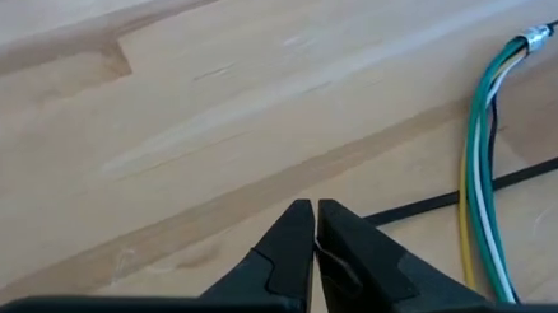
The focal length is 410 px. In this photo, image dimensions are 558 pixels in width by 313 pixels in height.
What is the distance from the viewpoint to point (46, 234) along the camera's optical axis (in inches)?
5.89

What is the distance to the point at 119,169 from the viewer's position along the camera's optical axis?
166mm

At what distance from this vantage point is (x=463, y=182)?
182mm

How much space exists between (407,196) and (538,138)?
78 mm

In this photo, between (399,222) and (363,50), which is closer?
(399,222)

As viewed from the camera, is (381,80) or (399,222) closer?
(399,222)

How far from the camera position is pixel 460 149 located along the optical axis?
19.1cm

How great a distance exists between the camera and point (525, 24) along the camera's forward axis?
0.785 feet

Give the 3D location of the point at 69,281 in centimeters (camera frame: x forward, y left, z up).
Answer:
(14.3, 7.4, -4.4)

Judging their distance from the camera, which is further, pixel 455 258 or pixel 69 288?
pixel 455 258

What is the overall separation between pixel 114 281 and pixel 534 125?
0.659 ft

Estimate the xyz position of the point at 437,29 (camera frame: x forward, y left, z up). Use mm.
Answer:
(229, -87, 70)

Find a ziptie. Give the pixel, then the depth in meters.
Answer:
(516,174), 0.188 meters

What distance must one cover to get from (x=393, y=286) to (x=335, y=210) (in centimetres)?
3.8

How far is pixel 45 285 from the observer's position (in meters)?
0.14

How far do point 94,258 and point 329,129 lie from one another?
0.11 metres

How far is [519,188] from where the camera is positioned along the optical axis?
0.605 ft

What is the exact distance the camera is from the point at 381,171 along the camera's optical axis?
7.12 inches
